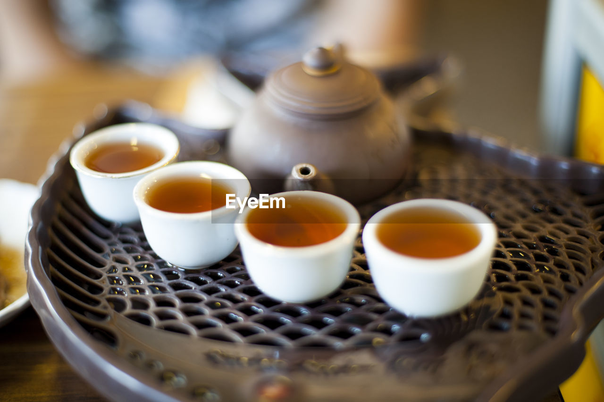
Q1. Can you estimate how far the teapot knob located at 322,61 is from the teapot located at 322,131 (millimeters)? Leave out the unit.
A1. 42

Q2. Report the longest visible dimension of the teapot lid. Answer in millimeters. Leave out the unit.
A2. 65

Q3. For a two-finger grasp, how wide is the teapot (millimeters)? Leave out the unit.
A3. 102

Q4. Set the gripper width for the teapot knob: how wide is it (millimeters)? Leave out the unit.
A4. 23

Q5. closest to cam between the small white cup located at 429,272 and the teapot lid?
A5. small white cup

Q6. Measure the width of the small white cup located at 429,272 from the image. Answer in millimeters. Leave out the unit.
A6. 59

